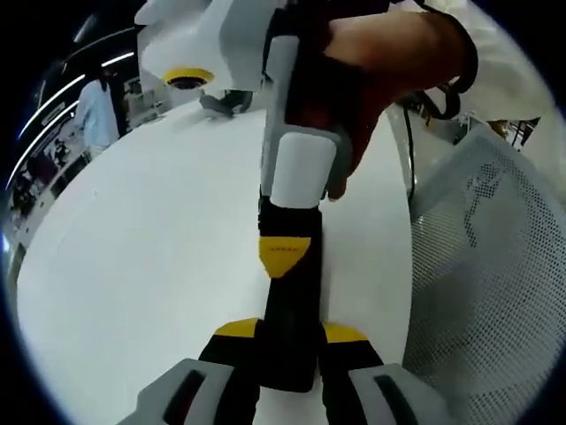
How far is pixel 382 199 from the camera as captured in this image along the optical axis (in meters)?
0.21

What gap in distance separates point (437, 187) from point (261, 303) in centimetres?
23.6

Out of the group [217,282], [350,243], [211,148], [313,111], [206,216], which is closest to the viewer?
[313,111]

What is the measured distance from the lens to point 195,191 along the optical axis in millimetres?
223

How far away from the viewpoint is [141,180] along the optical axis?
9.96 inches

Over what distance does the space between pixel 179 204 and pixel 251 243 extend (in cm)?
12.2

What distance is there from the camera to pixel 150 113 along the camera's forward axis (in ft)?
5.34

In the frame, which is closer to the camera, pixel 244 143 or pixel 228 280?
pixel 228 280

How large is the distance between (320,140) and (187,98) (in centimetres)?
265.4

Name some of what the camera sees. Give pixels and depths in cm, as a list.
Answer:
- black remote control (288, 310): 11.0 cm
- table (141, 266): 14.7 cm

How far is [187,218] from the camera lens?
0.628 ft

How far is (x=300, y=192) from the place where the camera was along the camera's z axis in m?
0.07

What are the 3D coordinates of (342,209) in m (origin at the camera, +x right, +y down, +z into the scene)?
(0.056, -0.019, 0.201)

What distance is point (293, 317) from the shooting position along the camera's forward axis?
10.7cm

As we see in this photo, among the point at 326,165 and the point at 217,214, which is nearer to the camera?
the point at 326,165

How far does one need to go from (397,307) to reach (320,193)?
4.78 inches

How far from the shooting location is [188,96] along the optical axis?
1665 millimetres

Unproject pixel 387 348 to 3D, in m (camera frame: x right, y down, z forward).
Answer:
(0.072, 0.091, 0.106)
